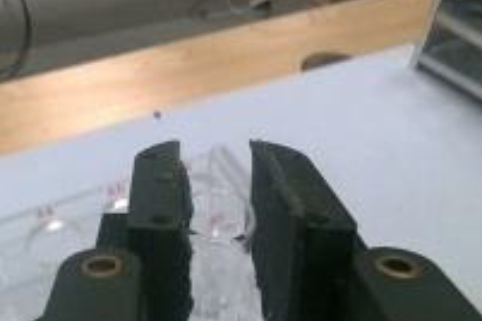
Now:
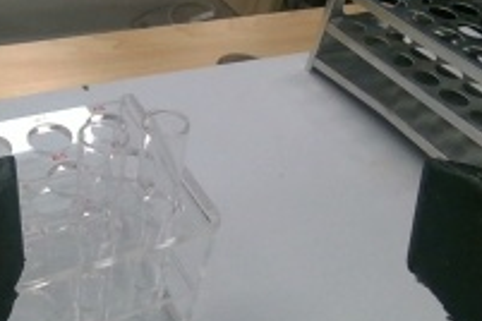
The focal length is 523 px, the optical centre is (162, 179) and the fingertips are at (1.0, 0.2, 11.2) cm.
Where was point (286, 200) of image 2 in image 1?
[411, 241]
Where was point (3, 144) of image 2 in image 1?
[74, 228]
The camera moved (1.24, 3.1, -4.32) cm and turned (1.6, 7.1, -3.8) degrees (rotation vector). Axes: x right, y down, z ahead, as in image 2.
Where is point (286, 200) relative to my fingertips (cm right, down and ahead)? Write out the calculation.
Same point in image 1: (411, 241)
Lens distortion: small
Corrected for the turn = (411, 241) rotated by (-1.6, -7.1, 3.8) degrees = (332, 266)
Disparity in y = 266 - 200 = 66 px
Pixels from centre = 266 - 179 = 87 px
Depth = (focal length * move down - pixels from centre * move ahead) / disparity = (523 * 3.1 - 87 * (-4.32)) / 66 = (1621.3 - (-375.84)) / 66 = 1997.14 / 66 = 30.3 cm
Right of the camera = (x - centre x) * depth / focal length = (286 - 162) * 30.3 / 523 = 7.2 cm
Down from the camera = (y - centre y) * depth / focal length = (200 - 179) * 30.3 / 523 = 1.2 cm
From the fingertips = (right, down, depth) - fingertips = (7.2, 1.2, 30.3) - (1.0, 0.2, 11.2) = (6.2, 1.0, 19.1) cm
If I closed now, would that point be between the fingertips? no
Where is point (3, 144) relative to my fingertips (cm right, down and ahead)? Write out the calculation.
Same point in image 1: (74, 228)
Lens distortion: small
Corrected for the turn = (74, 228) rotated by (-1.6, -7.1, 3.8) degrees = (2, 236)
Disparity in y = 236 - 144 = 92 px
Pixels from centre = 236 - 179 = 57 px
Depth = (focal length * move down - pixels from centre * move ahead) / disparity = (523 * 3.1 - 57 * (-4.32)) / 92 = (1621.3 - (-246.24)) / 92 = 1867.54 / 92 = 20.3 cm
Right of the camera = (x - centre x) * depth / focal length = (3 - 162) * 20.3 / 523 = -6.2 cm
Down from the camera = (y - centre y) * depth / focal length = (144 - 179) * 20.3 / 523 = -1.4 cm
From the fingertips = (right, down, depth) - fingertips = (-6.2, -1.4, 20.3) - (1.0, 0.2, 11.2) = (-7.2, -1.6, 9.1) cm
If I closed now, would that point be between the fingertips? no
